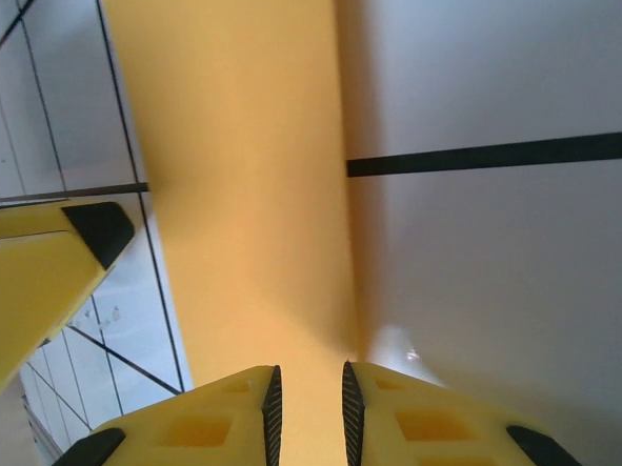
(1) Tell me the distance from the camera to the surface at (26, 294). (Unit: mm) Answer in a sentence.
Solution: Looking through the camera, the surface at (26, 294) is about 104 mm away.
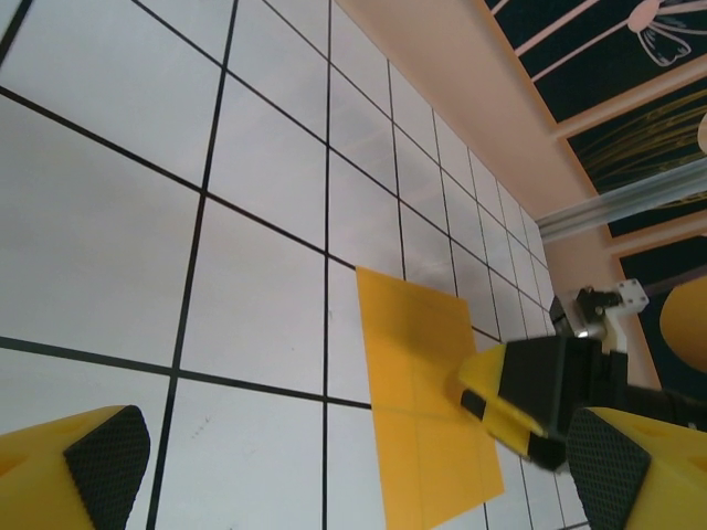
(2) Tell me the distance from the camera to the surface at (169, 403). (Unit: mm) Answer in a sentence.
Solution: Looking through the camera, the surface at (169, 403) is about 192 mm away.
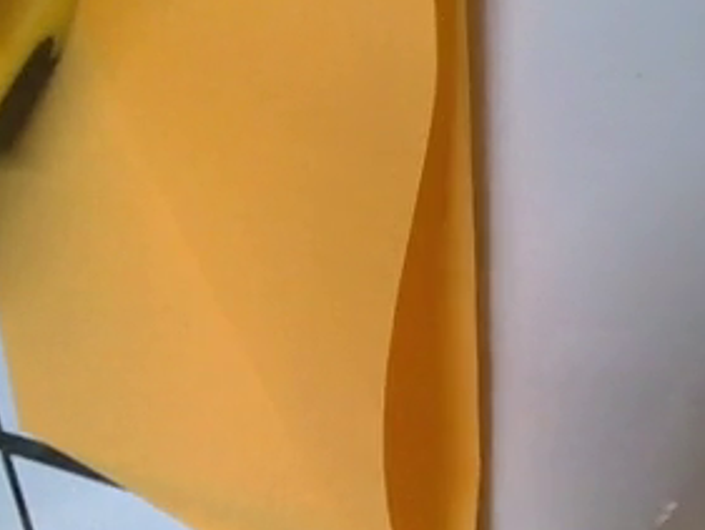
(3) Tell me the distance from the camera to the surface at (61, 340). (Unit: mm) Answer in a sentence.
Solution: Looking through the camera, the surface at (61, 340) is about 142 mm away.
